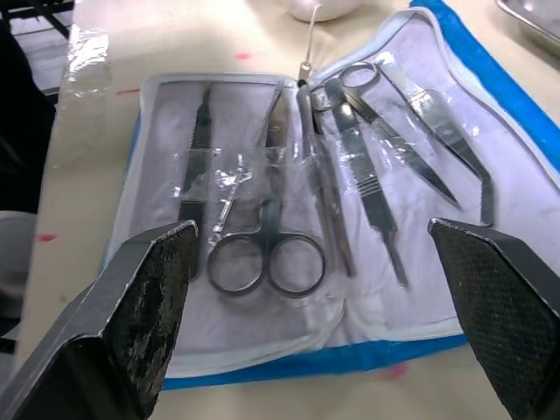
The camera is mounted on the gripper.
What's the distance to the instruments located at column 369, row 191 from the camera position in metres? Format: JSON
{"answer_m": 0.137}
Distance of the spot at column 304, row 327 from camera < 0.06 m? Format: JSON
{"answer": false}
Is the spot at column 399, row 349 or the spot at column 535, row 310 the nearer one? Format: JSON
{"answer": "spot at column 535, row 310"}
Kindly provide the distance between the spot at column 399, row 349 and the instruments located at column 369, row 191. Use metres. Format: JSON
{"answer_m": 0.059}
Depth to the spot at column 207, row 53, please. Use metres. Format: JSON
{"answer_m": 0.220}
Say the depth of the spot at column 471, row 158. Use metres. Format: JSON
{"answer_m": 0.142}
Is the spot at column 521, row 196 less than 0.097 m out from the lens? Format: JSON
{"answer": false}
